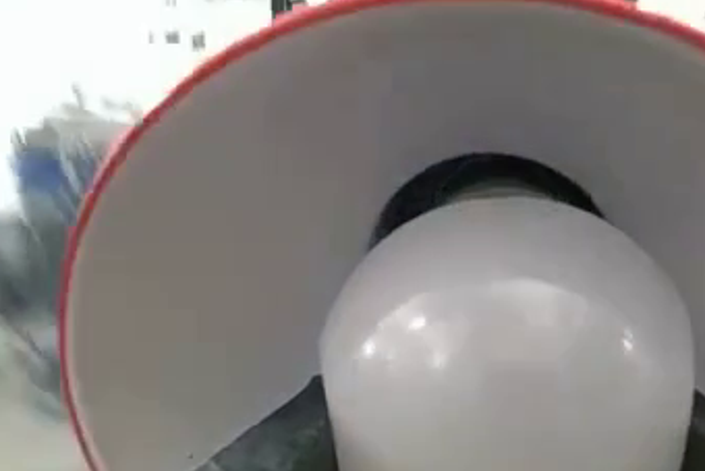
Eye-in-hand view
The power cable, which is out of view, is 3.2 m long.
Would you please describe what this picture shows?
A glossy, pale, rounded bulb-like object is seen close up in front of a large pale curved surface with a coloured edge, with dark parts around it and a bright, blurry background.
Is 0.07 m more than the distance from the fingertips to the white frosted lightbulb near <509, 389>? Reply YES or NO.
YES
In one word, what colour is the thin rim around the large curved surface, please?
Red
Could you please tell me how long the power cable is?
The power cable is 3.2 m long.
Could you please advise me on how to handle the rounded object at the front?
Hold it gently and avoid squeezing it hard, as it may be fragile.
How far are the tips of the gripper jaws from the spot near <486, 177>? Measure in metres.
0.039 m
